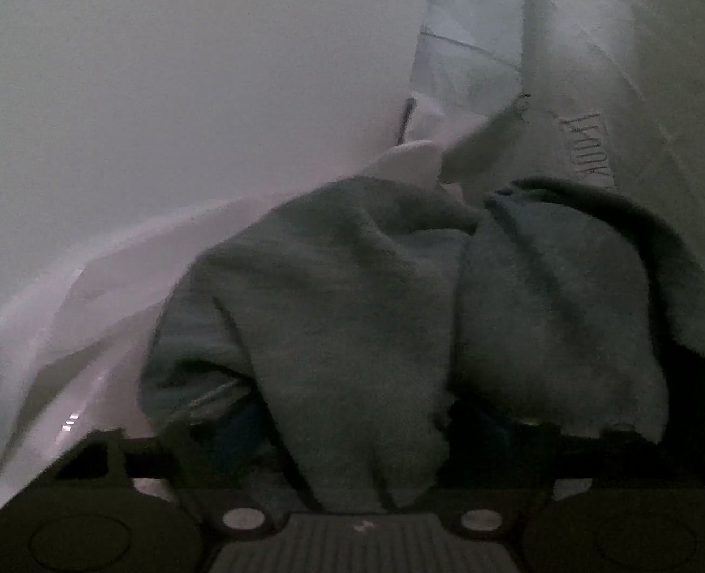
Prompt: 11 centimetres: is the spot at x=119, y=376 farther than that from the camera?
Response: Yes.

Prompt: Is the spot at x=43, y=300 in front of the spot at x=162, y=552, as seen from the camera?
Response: No.

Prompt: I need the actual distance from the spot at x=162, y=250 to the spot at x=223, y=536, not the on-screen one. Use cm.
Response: 19.5 centimetres.

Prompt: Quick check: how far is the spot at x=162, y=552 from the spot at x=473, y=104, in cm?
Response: 38.7 centimetres.

